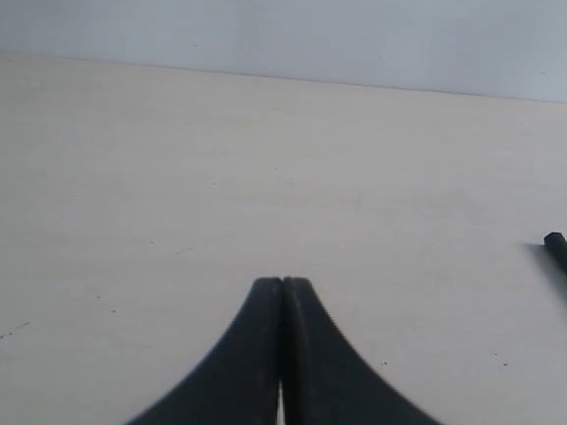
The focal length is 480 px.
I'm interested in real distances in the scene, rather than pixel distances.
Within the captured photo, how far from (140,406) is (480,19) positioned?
60.3cm

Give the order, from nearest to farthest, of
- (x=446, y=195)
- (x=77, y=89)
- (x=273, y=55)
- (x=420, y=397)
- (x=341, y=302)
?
(x=420, y=397), (x=341, y=302), (x=446, y=195), (x=77, y=89), (x=273, y=55)

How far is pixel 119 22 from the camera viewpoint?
1.964ft

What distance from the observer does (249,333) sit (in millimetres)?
89

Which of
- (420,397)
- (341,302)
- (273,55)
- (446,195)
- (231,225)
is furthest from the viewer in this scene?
(273,55)

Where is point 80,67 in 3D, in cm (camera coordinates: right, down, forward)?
(-26.0, -18.6, 61.1)

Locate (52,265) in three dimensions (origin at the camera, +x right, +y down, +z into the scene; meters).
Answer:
(-0.163, 0.037, 0.346)

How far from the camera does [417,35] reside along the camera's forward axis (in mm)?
633

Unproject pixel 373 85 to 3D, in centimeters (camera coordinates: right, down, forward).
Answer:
(12.8, -17.9, 67.5)

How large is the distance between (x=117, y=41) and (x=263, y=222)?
36.6 centimetres

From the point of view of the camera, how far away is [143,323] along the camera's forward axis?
31.6cm

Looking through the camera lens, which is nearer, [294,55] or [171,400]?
[171,400]

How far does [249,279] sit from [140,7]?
41.0 cm

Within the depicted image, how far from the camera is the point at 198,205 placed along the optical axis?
1.369 ft

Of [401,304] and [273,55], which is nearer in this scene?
[401,304]

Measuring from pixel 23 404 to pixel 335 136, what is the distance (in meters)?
0.39

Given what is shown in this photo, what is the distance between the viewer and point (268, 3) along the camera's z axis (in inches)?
23.39

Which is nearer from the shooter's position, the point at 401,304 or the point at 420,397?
the point at 420,397

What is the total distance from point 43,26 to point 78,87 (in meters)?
0.11

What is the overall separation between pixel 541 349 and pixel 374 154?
0.25 metres

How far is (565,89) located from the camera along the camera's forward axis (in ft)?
2.29

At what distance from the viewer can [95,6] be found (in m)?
0.58

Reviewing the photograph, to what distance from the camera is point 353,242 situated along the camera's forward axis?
402 millimetres
